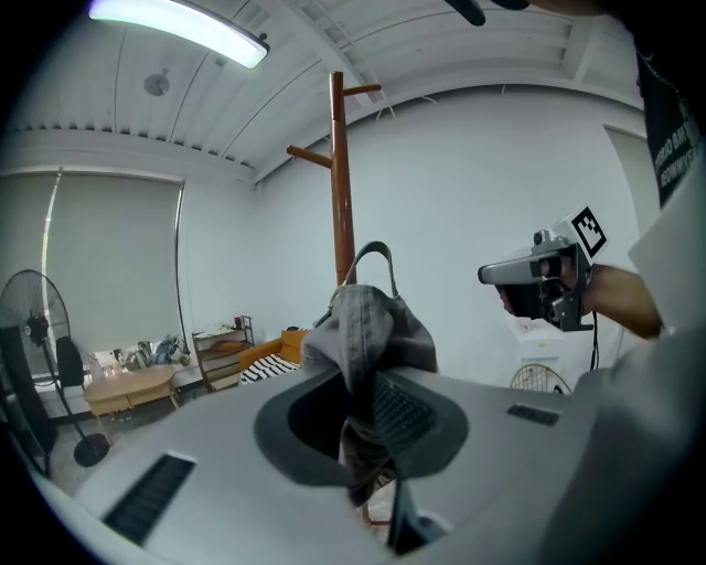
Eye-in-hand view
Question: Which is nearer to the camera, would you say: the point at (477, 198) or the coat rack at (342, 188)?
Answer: coat rack at (342, 188)

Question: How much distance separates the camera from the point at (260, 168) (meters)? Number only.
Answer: 1.880

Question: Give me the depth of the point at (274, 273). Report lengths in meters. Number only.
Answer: 1.997

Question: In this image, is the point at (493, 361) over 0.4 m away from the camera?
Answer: Yes

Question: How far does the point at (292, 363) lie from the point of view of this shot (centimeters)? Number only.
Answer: 147.1

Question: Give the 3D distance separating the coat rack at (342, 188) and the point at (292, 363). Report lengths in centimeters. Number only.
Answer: 164.7

